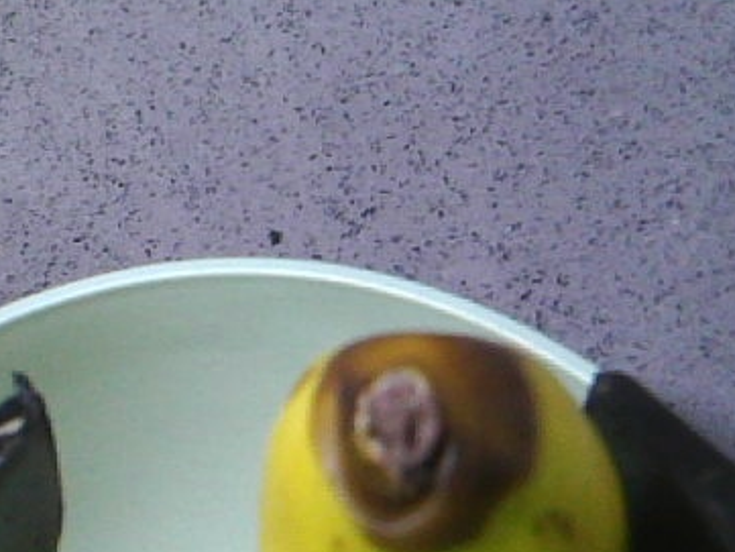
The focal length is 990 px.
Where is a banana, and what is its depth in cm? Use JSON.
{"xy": [444, 538], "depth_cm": 7.5}
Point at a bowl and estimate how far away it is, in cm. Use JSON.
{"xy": [163, 365], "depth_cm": 19.0}
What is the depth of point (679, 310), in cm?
25.9
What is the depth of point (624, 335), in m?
0.258
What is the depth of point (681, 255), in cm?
26.8
